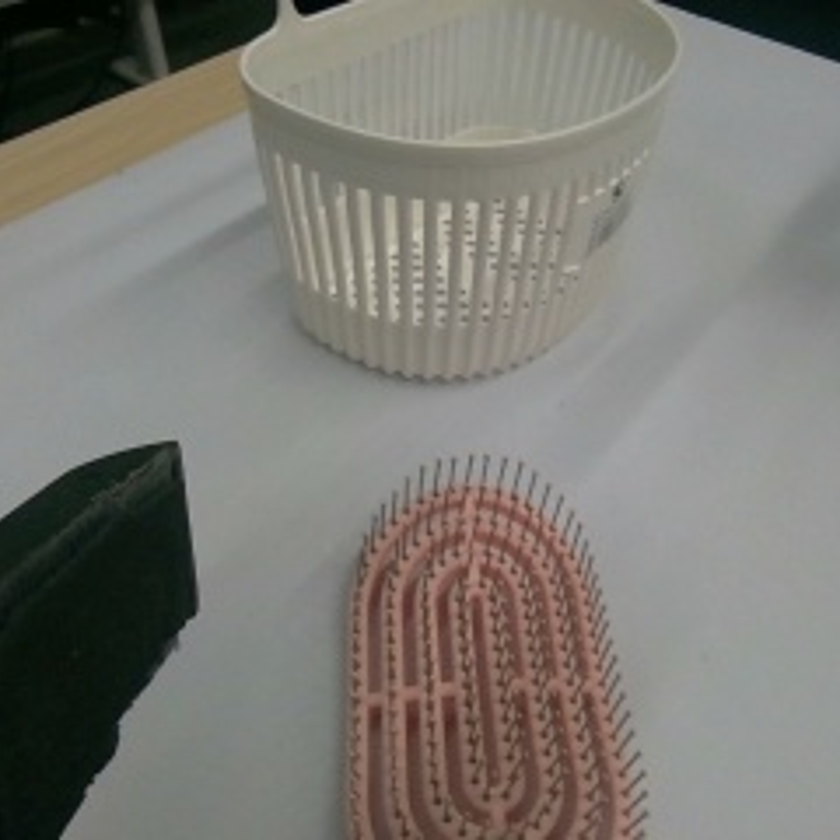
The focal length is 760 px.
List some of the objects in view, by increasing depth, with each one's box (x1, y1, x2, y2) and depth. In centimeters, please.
- pink hair brush: [346, 458, 648, 840], 20.0 cm
- white plastic basket: [238, 0, 679, 378], 21.7 cm

